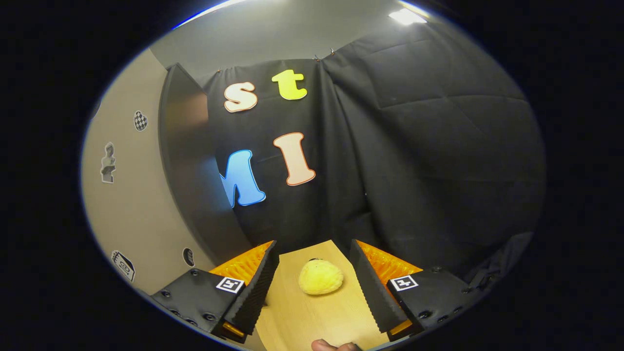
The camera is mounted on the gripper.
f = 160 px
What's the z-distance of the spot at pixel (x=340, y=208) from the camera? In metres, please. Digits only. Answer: 0.866
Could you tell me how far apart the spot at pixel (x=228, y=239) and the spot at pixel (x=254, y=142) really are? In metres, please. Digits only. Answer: 0.563
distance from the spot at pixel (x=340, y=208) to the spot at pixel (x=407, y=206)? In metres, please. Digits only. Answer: 0.377
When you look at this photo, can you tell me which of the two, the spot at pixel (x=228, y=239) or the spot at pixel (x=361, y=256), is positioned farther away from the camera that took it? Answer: spot at pixel (x=228, y=239)
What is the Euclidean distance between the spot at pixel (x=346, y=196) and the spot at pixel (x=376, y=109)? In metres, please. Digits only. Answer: 0.548
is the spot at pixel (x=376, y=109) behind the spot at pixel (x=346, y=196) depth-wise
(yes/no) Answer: No
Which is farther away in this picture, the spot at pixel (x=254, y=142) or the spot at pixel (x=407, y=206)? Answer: spot at pixel (x=254, y=142)
